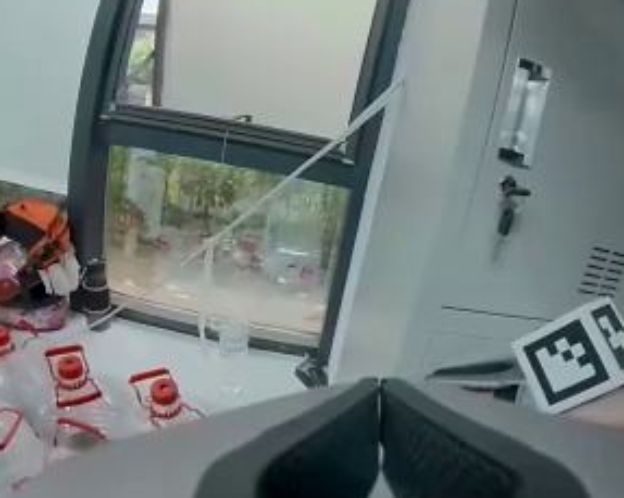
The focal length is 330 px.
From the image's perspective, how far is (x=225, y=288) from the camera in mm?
1221

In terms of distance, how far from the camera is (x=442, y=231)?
0.305 metres

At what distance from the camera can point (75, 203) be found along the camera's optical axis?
103.8cm

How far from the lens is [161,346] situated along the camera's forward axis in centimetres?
105.5

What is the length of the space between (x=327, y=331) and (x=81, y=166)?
0.994 m

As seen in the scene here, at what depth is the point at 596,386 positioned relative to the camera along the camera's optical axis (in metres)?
0.177

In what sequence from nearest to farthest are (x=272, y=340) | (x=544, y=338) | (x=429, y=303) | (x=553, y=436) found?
(x=553, y=436), (x=544, y=338), (x=429, y=303), (x=272, y=340)

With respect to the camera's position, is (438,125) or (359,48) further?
(359,48)

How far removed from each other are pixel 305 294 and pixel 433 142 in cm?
88.8

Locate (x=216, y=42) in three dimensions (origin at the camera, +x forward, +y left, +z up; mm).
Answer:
(984, 345, 683)

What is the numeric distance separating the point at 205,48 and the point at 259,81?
0.237 meters

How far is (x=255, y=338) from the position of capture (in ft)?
3.854

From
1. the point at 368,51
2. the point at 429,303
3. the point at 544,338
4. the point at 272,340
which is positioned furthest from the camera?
the point at 272,340

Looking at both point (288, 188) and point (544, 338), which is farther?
point (288, 188)

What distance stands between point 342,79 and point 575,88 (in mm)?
825

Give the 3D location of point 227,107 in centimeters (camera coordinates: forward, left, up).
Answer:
(102.9, 29.1, 45.9)

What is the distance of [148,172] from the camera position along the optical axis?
3.697 ft

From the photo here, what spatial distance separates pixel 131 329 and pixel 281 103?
92.1 centimetres

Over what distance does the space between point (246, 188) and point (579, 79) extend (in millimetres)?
967

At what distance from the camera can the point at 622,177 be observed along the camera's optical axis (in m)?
0.271

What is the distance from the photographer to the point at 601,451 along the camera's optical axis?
46 millimetres

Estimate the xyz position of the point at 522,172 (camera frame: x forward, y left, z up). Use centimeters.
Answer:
(28.2, -21.1, 7.5)

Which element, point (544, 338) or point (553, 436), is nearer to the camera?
point (553, 436)
